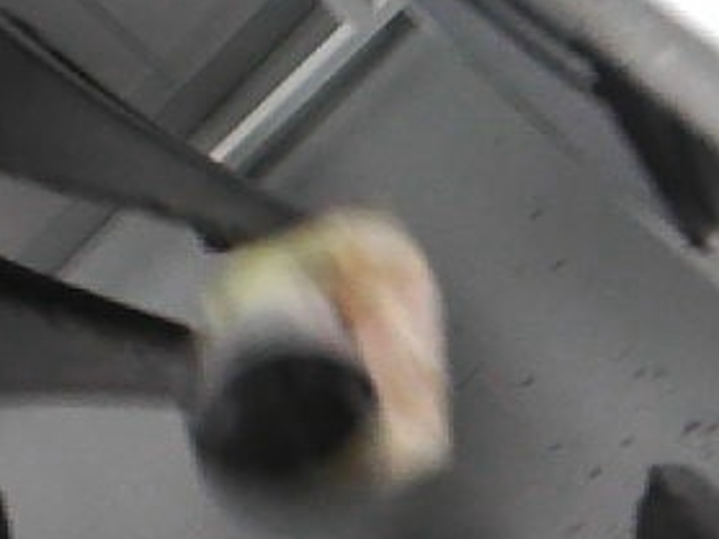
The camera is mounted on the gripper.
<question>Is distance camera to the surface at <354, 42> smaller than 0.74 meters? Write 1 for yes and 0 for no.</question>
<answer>0</answer>
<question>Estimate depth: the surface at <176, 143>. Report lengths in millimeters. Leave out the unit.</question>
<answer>174</answer>
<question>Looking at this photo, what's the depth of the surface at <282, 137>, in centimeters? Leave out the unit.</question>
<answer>142.5</answer>
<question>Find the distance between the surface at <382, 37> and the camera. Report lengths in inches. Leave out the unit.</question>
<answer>54.8</answer>
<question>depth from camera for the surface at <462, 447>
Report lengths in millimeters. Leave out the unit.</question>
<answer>1213</answer>
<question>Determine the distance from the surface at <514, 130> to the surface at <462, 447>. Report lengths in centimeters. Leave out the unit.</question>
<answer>33.7</answer>
